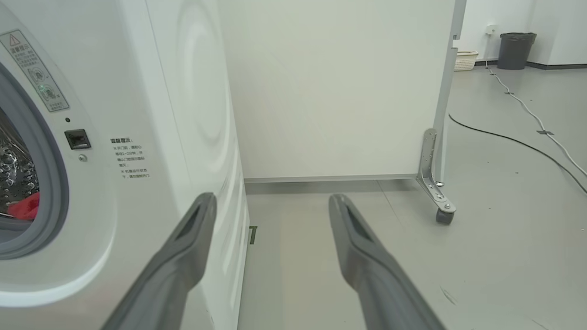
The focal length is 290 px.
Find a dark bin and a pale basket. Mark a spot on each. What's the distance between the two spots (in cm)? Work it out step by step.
Dark bin: pixel (516, 50), depth ~ 227.6 cm
Pale basket: pixel (465, 60), depth ~ 239.6 cm
Gap in the image plane ~ 36.9 cm
Depth gap = 239.6 - 227.6 = 12.0 cm
Total distance = sqrt(gap in the image plane**2 + depth gap**2) = sqrt(36.9**2 + 12.0**2) = 38.8 cm
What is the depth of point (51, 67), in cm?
25.6
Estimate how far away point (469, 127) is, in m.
1.361
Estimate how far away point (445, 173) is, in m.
1.025
